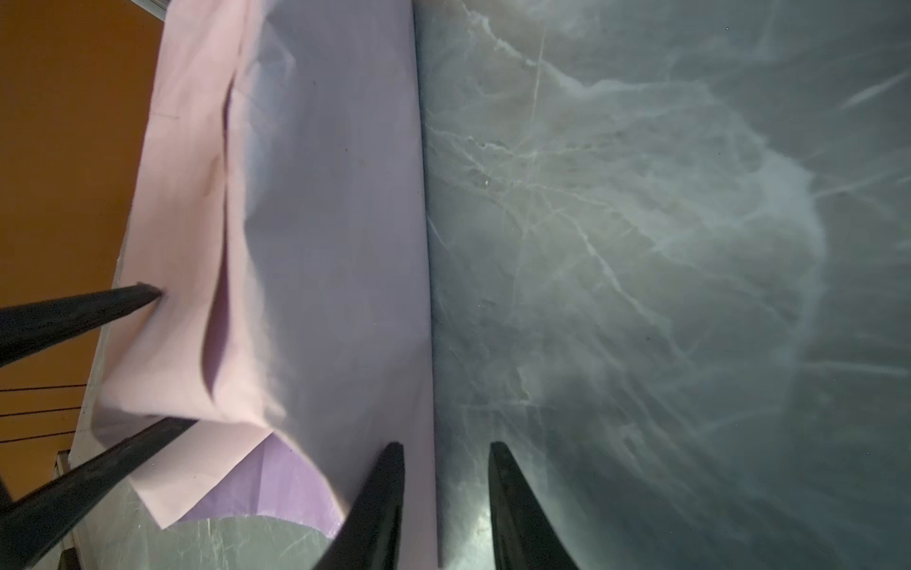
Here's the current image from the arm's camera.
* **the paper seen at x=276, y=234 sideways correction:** 43 mm to the left
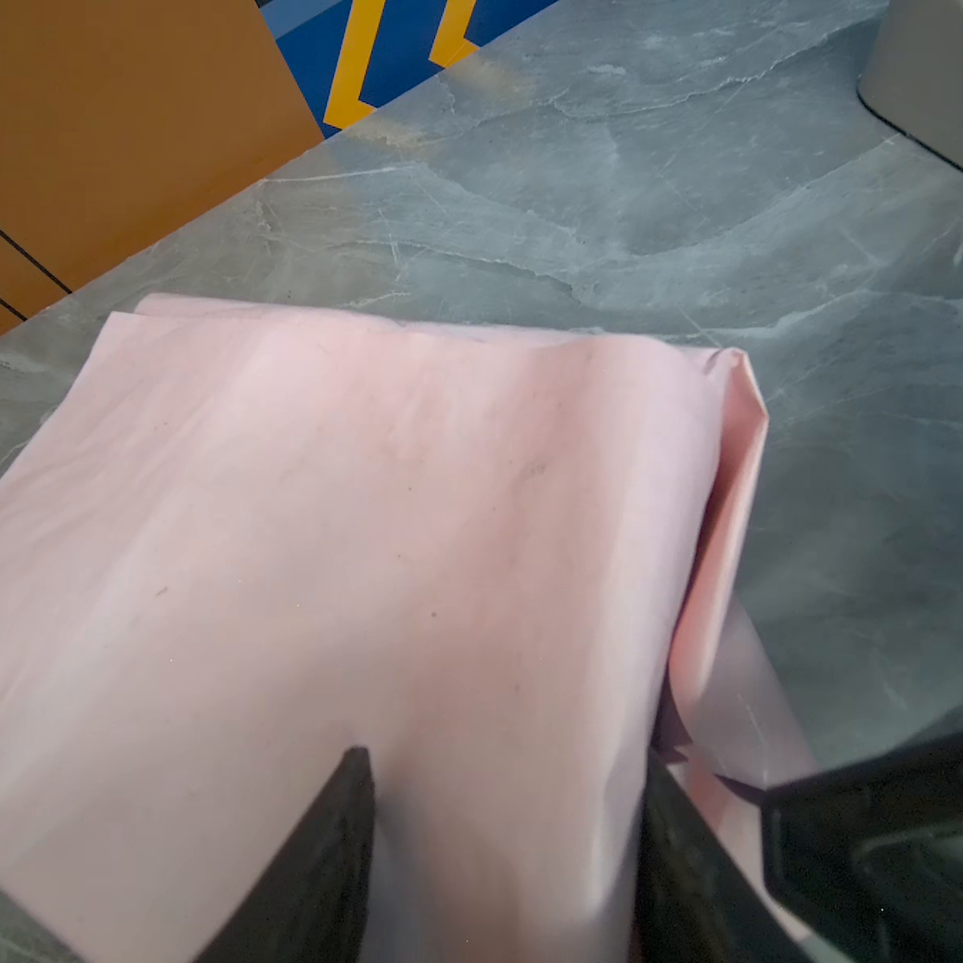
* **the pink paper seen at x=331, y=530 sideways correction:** 36 mm to the left
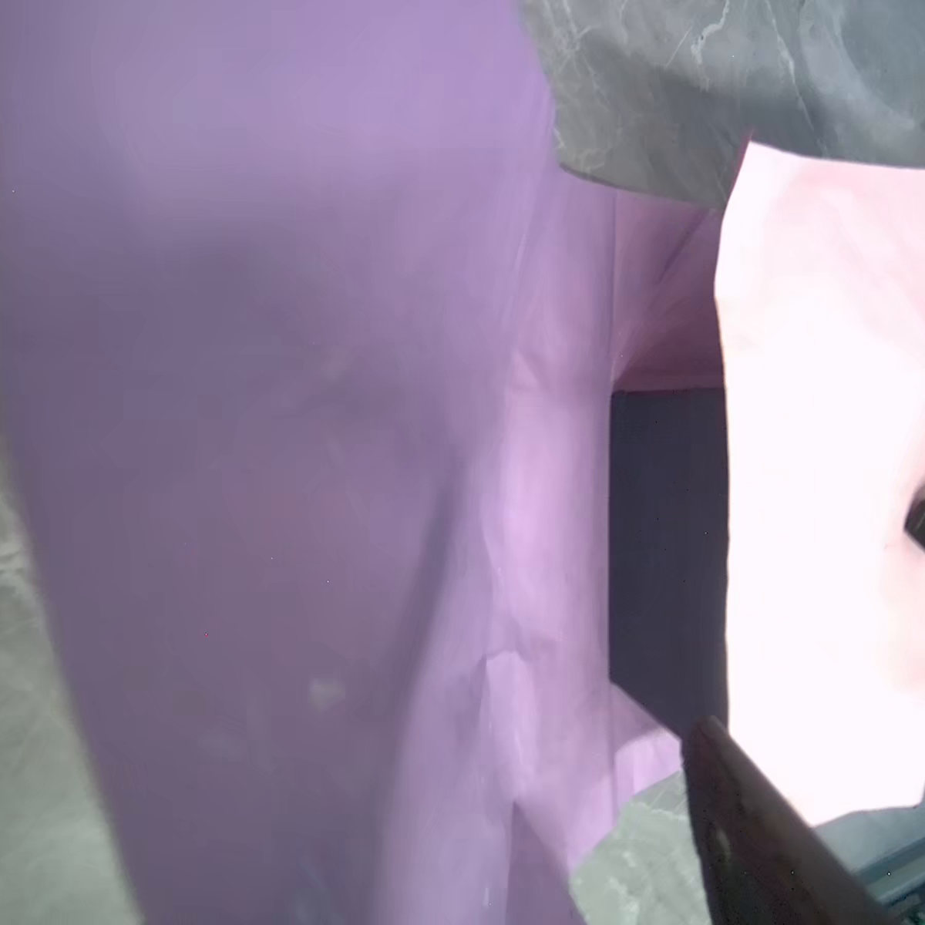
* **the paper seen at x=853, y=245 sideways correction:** 115 mm to the right
